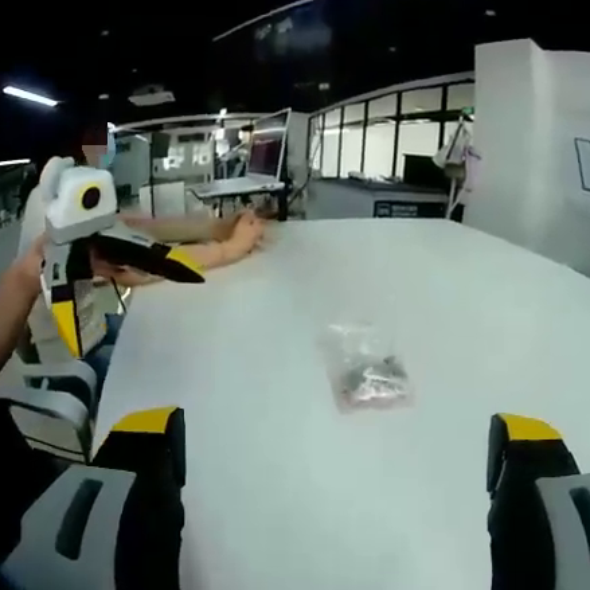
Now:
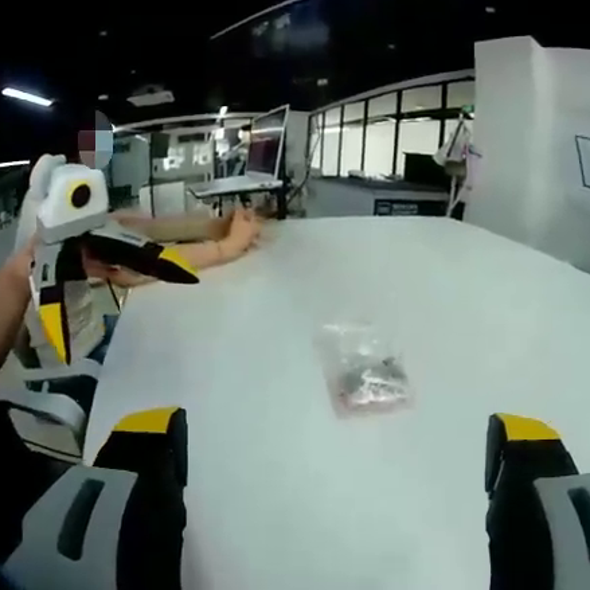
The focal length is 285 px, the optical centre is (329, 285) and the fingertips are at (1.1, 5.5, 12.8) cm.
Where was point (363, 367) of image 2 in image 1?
[364, 365]
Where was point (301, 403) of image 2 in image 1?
[305, 400]
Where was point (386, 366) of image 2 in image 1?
[387, 364]
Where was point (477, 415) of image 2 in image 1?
[478, 416]
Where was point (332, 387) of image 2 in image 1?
[335, 385]
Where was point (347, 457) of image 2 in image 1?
[350, 451]
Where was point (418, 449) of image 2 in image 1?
[418, 444]
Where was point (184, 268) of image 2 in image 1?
[191, 268]
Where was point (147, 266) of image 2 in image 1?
[154, 266]
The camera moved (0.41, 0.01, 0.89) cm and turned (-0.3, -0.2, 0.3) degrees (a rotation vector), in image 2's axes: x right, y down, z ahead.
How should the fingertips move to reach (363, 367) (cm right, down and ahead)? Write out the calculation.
Match in image 1: (364, 365)
Lens distortion: small
Without the rotation = (364, 365) rotated by (0.3, 0.2, -0.3) degrees = (365, 363)
Shift in y = 363 - 367 = -4 px, too small to triangulate
Depth by eye ≈ 28.7 cm
Right of the camera ≈ 3.5 cm
Down from the camera ≈ 8.6 cm
Offset = (right, down, depth) - fingertips = (3.5, 8.6, 28.7) - (1.1, 5.5, 12.8) = (2.4, 3.1, 15.9) cm
If I closed now, would that point be between the fingertips? no
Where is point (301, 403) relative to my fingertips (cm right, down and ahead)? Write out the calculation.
Match in image 1: (305, 400)
Lens distortion: small
Without the rotation = (305, 400) rotated by (0.3, 0.2, -0.3) degrees = (307, 398)
Shift in x = 307 - 301 = 6 px, too small to triangulate
Depth by eye ≈ 23.9 cm
Right of the camera ≈ -2.5 cm
Down from the camera ≈ 10.6 cm
Offset = (right, down, depth) - fingertips = (-2.5, 10.6, 23.9) - (1.1, 5.5, 12.8) = (-3.6, 5.1, 11.1) cm
If I closed now, would that point be between the fingertips? no
